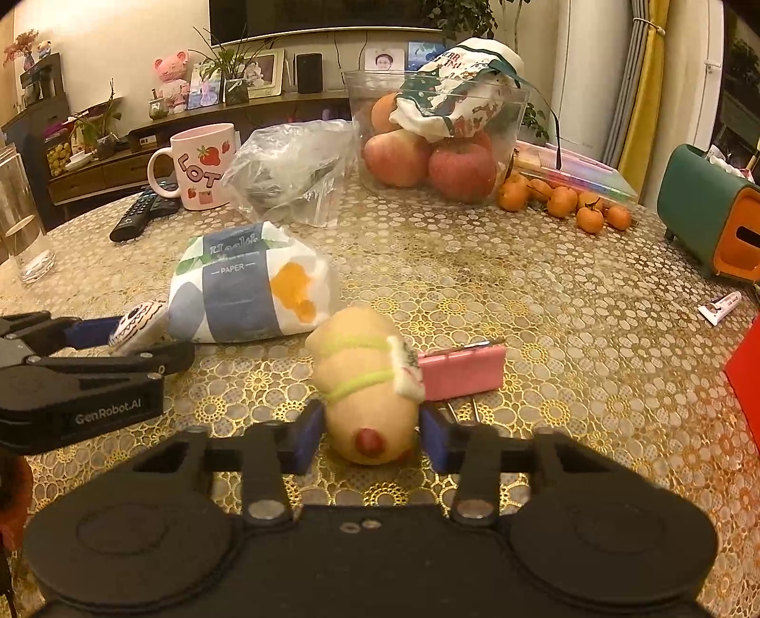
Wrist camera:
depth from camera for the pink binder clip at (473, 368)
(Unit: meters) 0.177 meters.
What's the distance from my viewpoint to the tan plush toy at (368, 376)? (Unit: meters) 0.131 meters.
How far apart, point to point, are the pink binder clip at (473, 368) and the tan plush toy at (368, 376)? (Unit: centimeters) 7.1 centimeters.
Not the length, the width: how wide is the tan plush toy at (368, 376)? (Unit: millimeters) 40 millimeters.
